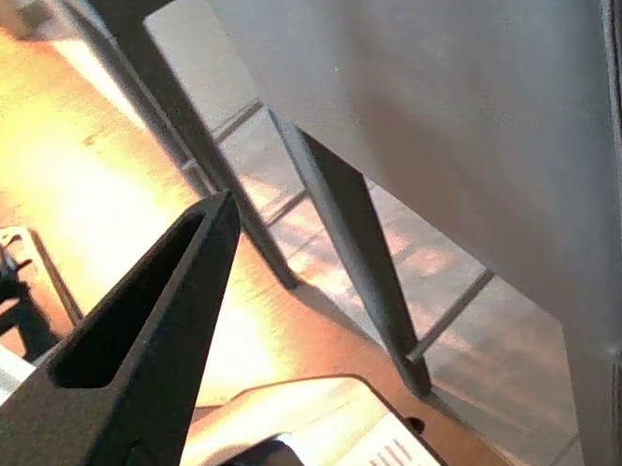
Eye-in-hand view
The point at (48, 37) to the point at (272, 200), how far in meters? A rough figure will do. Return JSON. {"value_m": 1.5}
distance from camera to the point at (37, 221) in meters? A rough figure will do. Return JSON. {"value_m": 1.6}
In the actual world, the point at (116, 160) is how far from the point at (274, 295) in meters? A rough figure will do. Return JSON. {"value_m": 0.7}
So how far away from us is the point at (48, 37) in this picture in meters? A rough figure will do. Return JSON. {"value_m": 2.3}
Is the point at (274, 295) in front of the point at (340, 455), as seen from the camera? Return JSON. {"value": false}
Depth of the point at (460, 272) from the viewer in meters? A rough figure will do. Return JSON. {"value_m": 1.0}
